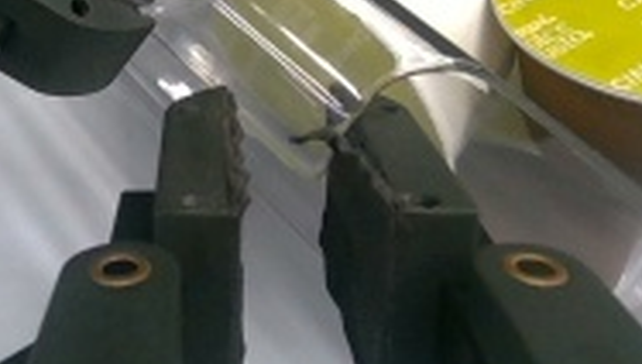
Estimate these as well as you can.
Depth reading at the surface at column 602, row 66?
9.0 centimeters
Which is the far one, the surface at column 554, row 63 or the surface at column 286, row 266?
the surface at column 286, row 266
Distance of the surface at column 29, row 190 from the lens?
19.3 centimeters
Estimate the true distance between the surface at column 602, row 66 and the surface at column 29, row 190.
15.1 centimeters
